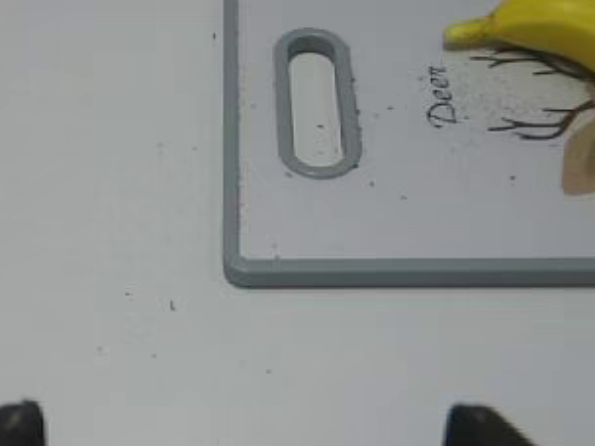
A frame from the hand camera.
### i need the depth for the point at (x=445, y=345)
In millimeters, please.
408

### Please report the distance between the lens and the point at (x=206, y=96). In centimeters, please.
50.0

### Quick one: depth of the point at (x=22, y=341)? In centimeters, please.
40.1

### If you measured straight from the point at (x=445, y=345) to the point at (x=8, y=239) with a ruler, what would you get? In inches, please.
7.9

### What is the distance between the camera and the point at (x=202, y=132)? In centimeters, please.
48.4

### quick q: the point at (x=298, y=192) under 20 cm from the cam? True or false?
false

